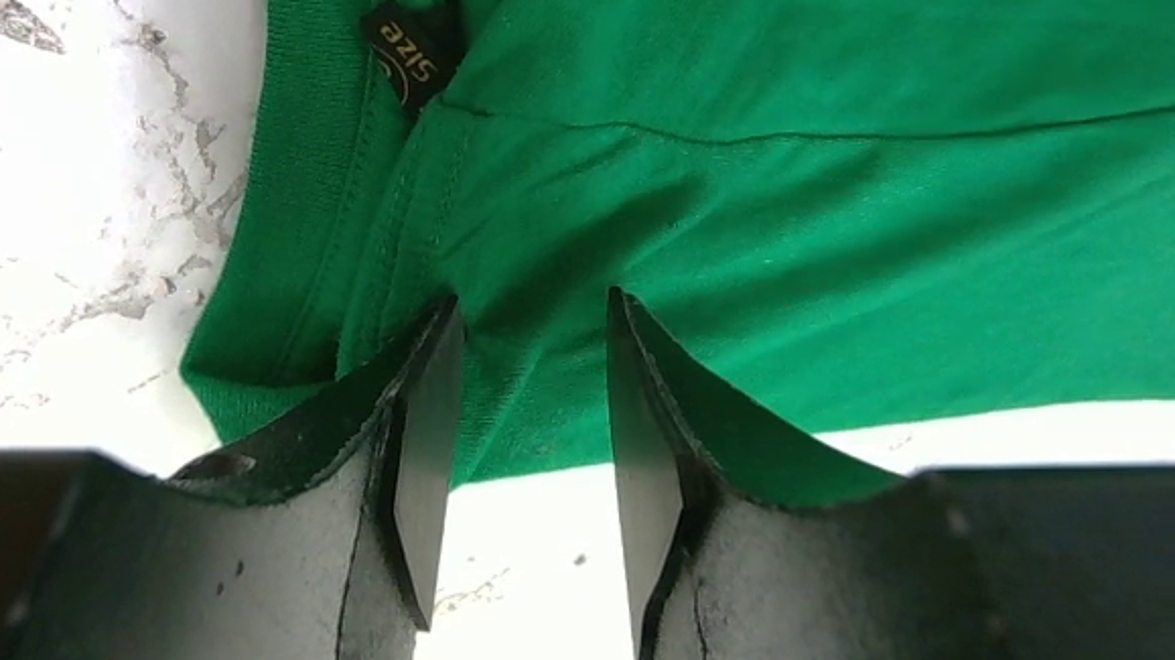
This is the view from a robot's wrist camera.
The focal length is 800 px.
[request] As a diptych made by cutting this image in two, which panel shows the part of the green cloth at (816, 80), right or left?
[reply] right
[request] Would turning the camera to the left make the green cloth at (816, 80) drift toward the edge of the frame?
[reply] yes
